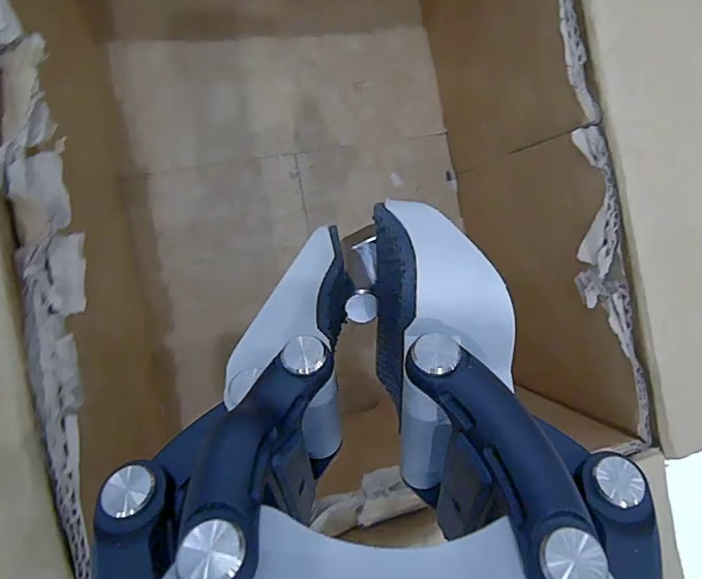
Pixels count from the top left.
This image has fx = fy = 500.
Of the surface at (561,405) and the surface at (292,113), nearest the camera position is the surface at (561,405).
The depth offset of the surface at (153,81) relative to the surface at (79,531) is 136 millimetres.
The range from the camera to the surface at (584,471) is 74 millimetres.
In this image, the depth of the surface at (580,525) is roughly 63 millimetres.
